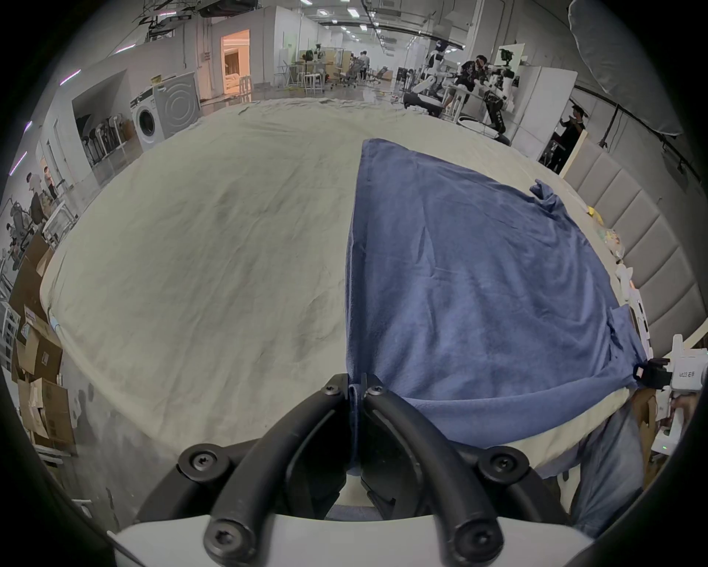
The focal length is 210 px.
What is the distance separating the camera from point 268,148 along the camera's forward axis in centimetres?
32.3

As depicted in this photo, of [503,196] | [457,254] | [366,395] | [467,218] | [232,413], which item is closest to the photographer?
[366,395]

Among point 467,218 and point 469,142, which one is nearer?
point 467,218

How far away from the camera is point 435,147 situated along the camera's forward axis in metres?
0.419

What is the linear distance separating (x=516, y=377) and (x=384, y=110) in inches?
34.33

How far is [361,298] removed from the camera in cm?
17.0

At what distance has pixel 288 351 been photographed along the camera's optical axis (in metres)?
0.143

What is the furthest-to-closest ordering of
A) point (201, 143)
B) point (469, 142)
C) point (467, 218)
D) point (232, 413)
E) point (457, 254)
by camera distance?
point (469, 142) → point (201, 143) → point (467, 218) → point (457, 254) → point (232, 413)

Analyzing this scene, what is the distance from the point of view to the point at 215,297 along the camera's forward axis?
15.8 centimetres

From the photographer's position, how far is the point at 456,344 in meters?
0.155

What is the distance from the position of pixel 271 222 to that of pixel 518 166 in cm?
84.1

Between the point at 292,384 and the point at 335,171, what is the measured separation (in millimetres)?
282

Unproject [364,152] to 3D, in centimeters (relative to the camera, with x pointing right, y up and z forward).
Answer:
(1.9, 23.4, 32.6)

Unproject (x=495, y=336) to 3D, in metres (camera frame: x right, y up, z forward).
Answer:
(0.130, -0.048, 0.162)

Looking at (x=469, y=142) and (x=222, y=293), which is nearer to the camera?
(x=222, y=293)

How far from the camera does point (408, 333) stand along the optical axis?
15.6cm

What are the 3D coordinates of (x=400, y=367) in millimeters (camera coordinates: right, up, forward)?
(33, -60, 142)

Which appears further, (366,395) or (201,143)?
(201,143)

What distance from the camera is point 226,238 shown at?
194 millimetres

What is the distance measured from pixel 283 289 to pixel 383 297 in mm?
84

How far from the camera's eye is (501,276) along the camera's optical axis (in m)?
0.205

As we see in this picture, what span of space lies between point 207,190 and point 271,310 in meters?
0.235

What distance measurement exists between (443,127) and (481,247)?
670 mm
